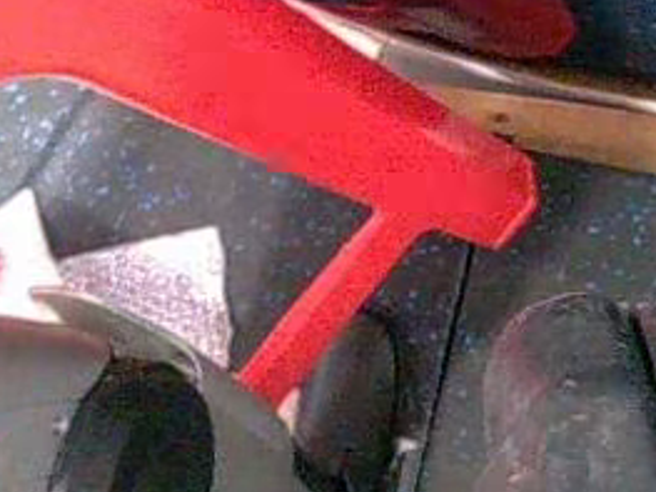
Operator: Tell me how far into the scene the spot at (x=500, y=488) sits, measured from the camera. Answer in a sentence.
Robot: The image puts the spot at (x=500, y=488) at a depth of 6.6cm.
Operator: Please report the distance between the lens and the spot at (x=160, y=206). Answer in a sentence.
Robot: The distance between the camera and the spot at (x=160, y=206) comes out to 76.2cm.
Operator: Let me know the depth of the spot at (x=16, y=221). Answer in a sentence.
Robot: Measured from the camera, the spot at (x=16, y=221) is 80.9cm away.
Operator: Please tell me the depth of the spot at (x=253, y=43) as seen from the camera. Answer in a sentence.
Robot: The spot at (x=253, y=43) lies at roughly 37.5cm from the camera.
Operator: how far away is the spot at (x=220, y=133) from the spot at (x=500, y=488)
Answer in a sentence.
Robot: In the real scene, the spot at (x=500, y=488) and the spot at (x=220, y=133) are separated by 33.8cm, point to point.
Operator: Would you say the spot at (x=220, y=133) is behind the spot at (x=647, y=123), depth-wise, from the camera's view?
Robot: No
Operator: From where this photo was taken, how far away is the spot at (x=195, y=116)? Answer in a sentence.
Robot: The estimated depth of the spot at (x=195, y=116) from the camera is 37.8cm.
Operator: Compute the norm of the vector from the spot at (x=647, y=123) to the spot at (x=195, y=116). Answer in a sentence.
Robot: As the crow flies, the spot at (x=647, y=123) to the spot at (x=195, y=116) is 39.3cm.
